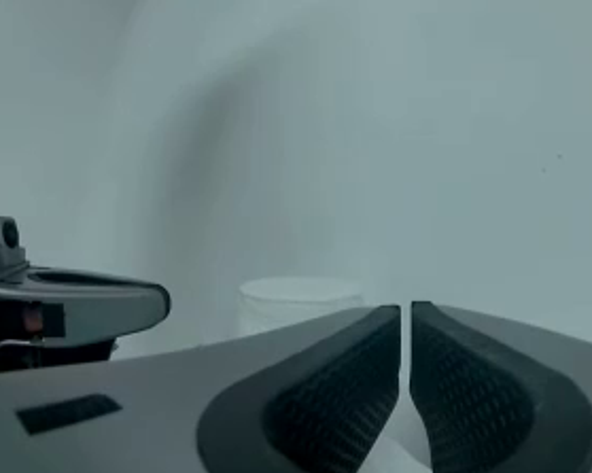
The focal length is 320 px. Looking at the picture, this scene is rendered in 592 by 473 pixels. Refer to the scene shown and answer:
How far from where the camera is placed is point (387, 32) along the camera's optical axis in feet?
0.579

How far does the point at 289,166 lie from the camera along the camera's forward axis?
0.793 ft

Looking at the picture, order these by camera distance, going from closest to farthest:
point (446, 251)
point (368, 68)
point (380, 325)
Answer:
point (380, 325) < point (446, 251) < point (368, 68)

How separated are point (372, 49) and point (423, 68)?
0.154ft

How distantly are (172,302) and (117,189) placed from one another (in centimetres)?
31.0

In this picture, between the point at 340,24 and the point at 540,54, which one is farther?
the point at 340,24

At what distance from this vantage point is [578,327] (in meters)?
0.104

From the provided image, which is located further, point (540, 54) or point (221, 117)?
point (221, 117)

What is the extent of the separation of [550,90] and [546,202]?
55 millimetres

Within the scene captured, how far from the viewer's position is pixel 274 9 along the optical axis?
279 millimetres

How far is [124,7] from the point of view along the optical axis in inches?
35.74

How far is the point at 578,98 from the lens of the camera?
0.313 ft

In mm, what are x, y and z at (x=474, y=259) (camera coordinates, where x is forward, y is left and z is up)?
(139, -83, -15)

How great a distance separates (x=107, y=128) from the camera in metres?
0.742

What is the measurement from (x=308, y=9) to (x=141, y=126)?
40.0 centimetres

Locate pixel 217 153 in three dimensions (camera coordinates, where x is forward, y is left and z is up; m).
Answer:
(0.326, 0.081, 0.079)

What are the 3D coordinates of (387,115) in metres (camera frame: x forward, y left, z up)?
(0.177, -0.052, 0.071)

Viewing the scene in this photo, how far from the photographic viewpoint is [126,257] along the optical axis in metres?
0.519

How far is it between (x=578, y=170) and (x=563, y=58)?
0.188ft

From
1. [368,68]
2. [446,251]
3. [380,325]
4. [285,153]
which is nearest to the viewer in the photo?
[380,325]

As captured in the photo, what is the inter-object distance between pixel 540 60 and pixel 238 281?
0.269 metres

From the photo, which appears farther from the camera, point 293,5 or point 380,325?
point 293,5

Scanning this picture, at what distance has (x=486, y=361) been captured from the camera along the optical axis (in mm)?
67
